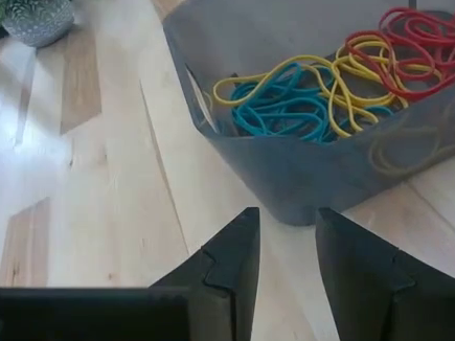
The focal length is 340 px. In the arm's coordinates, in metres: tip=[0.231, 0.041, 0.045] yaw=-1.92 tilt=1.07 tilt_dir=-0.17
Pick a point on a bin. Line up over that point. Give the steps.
Bin: at (272, 16)
Spot straight below the gripper: (322, 286)
Gap right in the image ≈ -0.005 m
Gap up in the image ≈ 0.151 m
Image right, in the arm's axes = (cos(yaw), sin(yaw)) = (cos(-1.92), sin(-1.92)) = (-0.342, -0.940)
Image up, in the arm's axes = (-sin(yaw), cos(yaw)) = (0.940, -0.342)
Move = gap right · image right + gap up · image up = -0.005 · (-0.342, -0.940) + 0.151 · (0.940, -0.342) = (0.144, -0.047) m
New position = tip + move = (0.231, 0.041) + (0.144, -0.047) = (0.375, -0.006) m
Length of the move = √(0.144² + (-0.047)²) = 0.151 m
Lined up before the move (within 0.02 m)? 0.151 ≥ 0.02, so no
